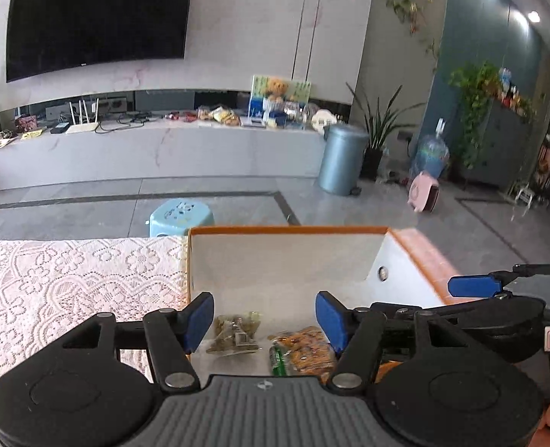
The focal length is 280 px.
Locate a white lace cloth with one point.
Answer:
(53,287)

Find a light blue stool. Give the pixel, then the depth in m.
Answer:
(181, 215), 1.014 m

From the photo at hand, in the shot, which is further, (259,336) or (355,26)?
(355,26)

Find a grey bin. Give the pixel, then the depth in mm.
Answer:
[341, 158], 1592 mm

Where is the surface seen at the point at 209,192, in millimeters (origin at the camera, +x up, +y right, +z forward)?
(170, -349, 1496)

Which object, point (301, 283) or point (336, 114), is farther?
point (336, 114)

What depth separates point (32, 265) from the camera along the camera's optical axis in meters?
0.359

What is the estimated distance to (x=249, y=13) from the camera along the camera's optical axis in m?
1.353

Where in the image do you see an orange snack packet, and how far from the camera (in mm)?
[307,350], 304 mm

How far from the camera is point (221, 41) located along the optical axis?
1418 mm

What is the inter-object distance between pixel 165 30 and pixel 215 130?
26.30 inches

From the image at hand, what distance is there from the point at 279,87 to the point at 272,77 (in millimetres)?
106

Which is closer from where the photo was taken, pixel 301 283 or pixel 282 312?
pixel 282 312

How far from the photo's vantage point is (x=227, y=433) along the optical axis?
0.044 m

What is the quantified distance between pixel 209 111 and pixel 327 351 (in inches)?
65.39

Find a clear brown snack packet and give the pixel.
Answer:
(234, 334)

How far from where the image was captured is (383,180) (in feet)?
6.566

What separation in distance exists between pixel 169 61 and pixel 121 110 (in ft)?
1.378

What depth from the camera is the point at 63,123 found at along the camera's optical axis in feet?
4.335

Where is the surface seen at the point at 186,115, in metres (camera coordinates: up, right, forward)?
(0.675, -0.547, 1.629)

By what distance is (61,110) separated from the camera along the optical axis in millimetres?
1306

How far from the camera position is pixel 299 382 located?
0.061 m
